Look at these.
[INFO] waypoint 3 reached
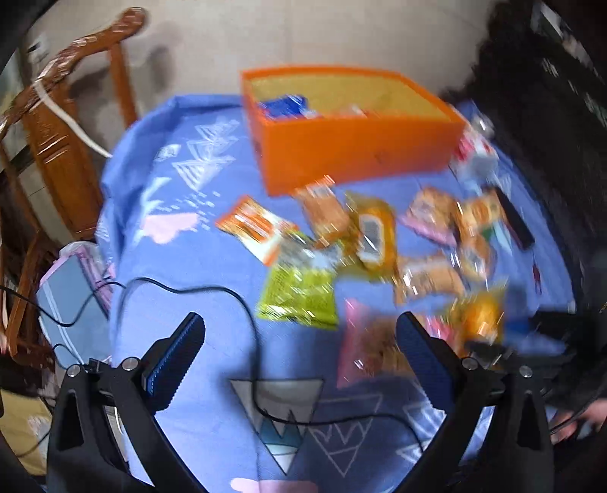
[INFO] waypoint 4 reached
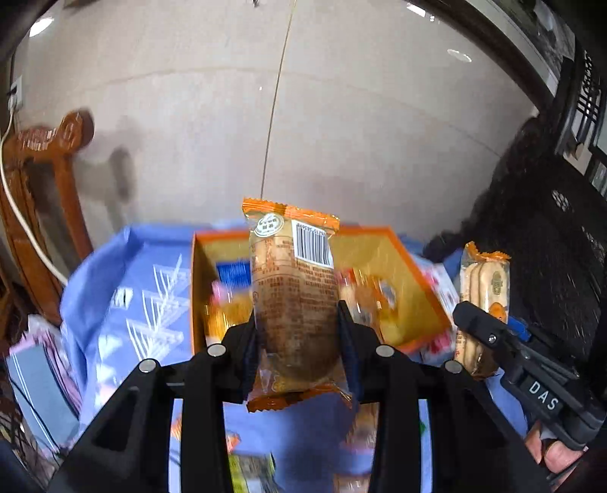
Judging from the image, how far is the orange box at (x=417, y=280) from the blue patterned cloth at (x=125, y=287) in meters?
0.519 m
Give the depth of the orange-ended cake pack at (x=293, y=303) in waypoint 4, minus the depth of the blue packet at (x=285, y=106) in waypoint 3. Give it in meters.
-0.246 m
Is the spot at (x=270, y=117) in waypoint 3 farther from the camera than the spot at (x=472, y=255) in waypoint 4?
Yes
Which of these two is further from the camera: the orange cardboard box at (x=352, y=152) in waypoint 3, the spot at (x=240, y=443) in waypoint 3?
The orange cardboard box at (x=352, y=152) in waypoint 3
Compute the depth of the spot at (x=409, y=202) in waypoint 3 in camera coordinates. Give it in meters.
0.322 m
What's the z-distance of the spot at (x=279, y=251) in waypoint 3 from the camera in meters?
0.258 m
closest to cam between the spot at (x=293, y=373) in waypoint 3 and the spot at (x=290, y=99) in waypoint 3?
The spot at (x=293, y=373) in waypoint 3
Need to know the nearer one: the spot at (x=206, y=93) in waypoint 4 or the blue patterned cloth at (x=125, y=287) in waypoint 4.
The spot at (x=206, y=93) in waypoint 4
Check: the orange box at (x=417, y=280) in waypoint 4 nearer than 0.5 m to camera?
Yes
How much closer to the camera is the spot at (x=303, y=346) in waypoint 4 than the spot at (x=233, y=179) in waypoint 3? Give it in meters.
0.240 m
